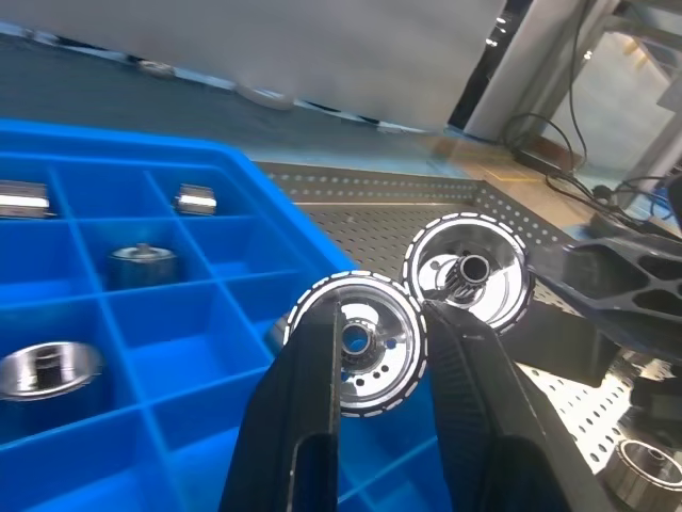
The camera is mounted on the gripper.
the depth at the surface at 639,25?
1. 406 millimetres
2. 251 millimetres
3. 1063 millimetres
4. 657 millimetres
3
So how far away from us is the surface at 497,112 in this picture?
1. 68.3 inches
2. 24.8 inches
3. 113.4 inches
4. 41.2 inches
4
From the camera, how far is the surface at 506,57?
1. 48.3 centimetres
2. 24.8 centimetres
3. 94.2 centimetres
3
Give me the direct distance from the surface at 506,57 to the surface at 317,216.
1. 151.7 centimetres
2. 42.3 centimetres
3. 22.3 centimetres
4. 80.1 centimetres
4
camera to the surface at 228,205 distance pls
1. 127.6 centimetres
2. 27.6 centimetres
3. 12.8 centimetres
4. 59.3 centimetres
2
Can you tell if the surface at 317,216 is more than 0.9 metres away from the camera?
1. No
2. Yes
1
